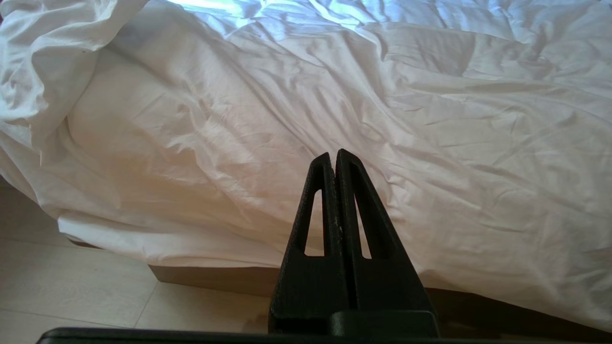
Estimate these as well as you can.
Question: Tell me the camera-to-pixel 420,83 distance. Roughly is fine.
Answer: 18 inches

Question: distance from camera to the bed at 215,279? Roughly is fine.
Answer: 31 inches

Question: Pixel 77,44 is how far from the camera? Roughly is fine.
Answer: 16 inches

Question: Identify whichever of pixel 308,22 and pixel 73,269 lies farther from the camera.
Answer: pixel 73,269

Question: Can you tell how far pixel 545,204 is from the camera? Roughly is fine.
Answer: 15 inches

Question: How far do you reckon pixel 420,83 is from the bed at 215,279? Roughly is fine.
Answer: 25 inches

